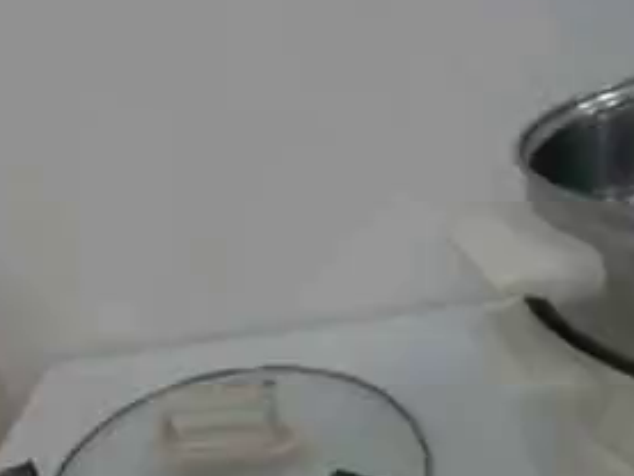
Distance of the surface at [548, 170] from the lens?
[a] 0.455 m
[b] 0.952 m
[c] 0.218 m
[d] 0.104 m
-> [a] 0.455 m
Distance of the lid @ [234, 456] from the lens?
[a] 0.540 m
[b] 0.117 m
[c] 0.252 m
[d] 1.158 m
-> [a] 0.540 m
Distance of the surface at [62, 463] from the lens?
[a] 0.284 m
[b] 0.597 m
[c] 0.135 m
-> [b] 0.597 m
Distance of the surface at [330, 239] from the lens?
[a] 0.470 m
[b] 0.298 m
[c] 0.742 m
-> [c] 0.742 m
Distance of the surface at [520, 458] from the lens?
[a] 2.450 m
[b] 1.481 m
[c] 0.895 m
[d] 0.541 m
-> [d] 0.541 m
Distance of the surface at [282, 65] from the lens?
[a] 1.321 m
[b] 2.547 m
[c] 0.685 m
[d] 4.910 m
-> [c] 0.685 m
